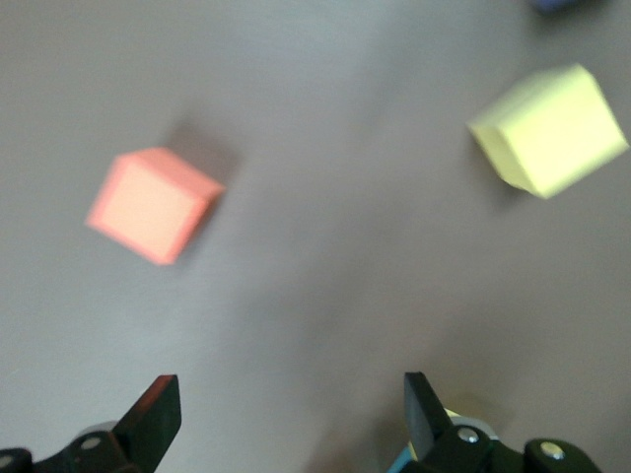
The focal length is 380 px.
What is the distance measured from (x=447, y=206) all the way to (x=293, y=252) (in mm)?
141

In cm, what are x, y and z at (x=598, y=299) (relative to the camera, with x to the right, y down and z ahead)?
(26.3, 5.7, 35.4)

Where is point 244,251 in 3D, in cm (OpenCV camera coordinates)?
(-6.7, 1.2, 34.5)

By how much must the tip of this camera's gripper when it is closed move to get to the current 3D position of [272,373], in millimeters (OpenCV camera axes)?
(-35, 77, 219)

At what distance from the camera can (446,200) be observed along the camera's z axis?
328mm

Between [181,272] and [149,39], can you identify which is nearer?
[149,39]

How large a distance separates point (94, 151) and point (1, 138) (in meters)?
0.077

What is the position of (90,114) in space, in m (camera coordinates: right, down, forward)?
(-0.187, -0.101, 0.310)

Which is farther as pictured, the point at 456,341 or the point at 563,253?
the point at 456,341

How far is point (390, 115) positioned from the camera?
307 mm

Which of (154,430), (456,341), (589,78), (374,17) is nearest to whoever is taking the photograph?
(154,430)

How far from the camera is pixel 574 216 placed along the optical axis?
0.330 m

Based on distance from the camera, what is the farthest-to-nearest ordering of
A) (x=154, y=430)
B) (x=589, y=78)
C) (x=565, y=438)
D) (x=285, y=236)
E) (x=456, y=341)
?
(x=565, y=438), (x=456, y=341), (x=285, y=236), (x=589, y=78), (x=154, y=430)

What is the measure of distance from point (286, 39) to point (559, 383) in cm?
41.5

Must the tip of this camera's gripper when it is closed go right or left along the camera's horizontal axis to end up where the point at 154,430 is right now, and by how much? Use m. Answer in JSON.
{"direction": "left", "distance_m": 0.043}

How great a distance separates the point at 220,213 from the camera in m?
0.335

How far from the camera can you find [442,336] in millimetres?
370

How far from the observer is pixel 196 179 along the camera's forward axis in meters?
0.299

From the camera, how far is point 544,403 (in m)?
0.393

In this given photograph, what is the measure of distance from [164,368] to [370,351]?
209 mm

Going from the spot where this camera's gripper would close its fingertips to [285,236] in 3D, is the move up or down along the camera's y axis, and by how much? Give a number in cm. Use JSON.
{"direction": "up", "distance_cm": 6.1}

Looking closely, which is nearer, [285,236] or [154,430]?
[154,430]

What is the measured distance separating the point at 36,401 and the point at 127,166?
0.315 meters

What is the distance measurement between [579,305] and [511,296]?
6.6 cm

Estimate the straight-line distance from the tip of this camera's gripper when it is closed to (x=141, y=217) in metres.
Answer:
0.174

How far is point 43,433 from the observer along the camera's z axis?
1.367ft

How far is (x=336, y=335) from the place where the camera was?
37.0cm
